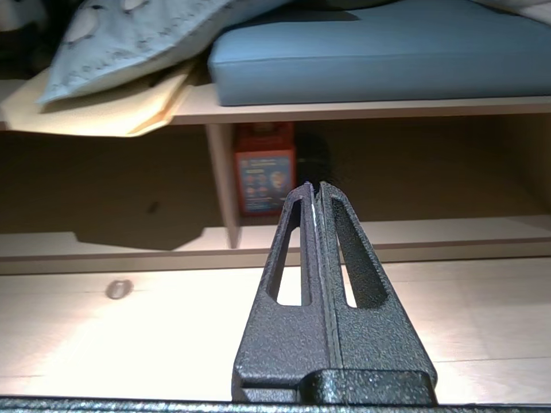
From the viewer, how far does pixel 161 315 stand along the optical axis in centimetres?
84.2

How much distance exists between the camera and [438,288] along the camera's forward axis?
2.818ft

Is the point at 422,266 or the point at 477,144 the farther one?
the point at 477,144

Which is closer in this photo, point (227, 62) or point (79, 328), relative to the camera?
point (227, 62)

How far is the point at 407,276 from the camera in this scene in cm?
88.6

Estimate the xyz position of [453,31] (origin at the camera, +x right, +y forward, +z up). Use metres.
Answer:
(0.298, 0.620, 0.294)

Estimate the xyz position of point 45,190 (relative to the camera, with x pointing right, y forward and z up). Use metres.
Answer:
(-0.640, 1.047, 0.046)

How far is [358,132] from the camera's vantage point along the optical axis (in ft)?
3.821

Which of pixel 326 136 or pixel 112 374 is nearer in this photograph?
pixel 112 374

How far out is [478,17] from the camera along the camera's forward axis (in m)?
0.649

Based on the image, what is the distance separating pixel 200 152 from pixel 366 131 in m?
0.515

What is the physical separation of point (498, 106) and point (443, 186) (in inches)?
15.67

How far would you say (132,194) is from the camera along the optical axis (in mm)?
1019

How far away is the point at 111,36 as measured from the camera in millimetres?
639

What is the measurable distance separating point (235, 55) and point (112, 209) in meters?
0.579

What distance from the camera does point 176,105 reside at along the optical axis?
0.650 m

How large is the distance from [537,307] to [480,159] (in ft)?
1.434

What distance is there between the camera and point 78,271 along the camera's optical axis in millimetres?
920

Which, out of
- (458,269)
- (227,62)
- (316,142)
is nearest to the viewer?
(227,62)

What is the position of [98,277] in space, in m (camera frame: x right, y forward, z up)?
(-0.432, 0.918, -0.173)

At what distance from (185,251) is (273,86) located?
44.9cm

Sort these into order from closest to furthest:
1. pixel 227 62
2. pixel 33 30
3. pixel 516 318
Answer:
pixel 227 62 < pixel 33 30 < pixel 516 318

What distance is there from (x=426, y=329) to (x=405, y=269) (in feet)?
0.516
